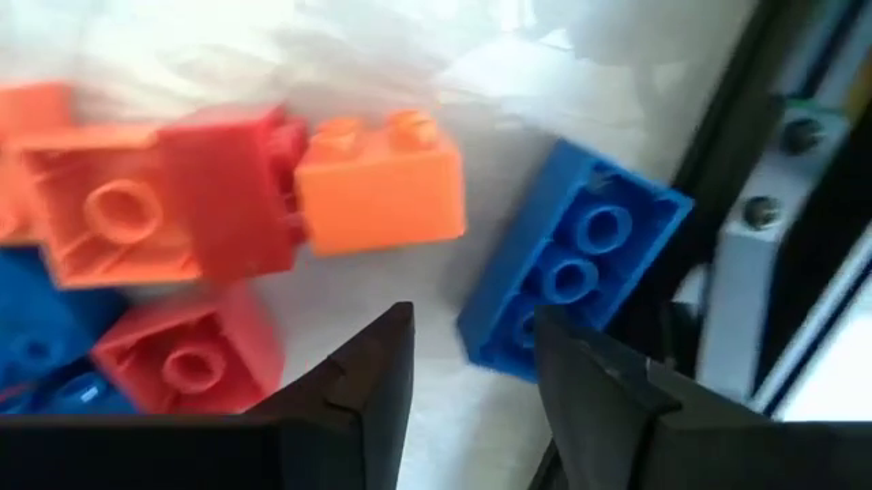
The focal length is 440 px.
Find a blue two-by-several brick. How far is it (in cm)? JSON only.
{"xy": [572, 266], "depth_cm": 11.9}
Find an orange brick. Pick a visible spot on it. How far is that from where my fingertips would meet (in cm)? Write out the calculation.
Where the fingertips would meet: pixel (477, 317), depth: about 10.9 cm
Orange brick: pixel (382, 184), depth: about 8.9 cm
Ahead = object depth - fingertip depth = 8.9 - 10.9 = -2.0 cm
Right of the fingertips: about -2.1 cm
Down from the fingertips: about -3.0 cm
Straight-line distance = sqrt(ahead^2 + right^2 + down^2) = sqrt((-2.0)^2 + (-2.1)^2 + (-3.0)^2) = 4.2 cm
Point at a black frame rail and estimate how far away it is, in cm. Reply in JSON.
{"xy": [834, 218], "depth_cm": 12.9}
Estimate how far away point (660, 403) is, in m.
0.061
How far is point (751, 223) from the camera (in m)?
0.116
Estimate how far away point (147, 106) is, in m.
0.105
